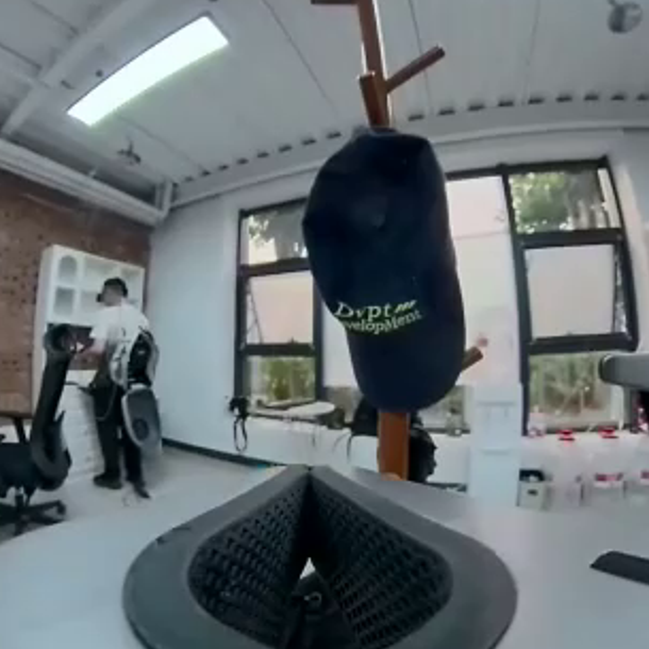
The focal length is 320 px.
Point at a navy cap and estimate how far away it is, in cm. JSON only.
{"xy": [379, 237], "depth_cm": 28.6}
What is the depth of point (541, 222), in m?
2.151
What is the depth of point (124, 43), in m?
1.463
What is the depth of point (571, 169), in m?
2.057
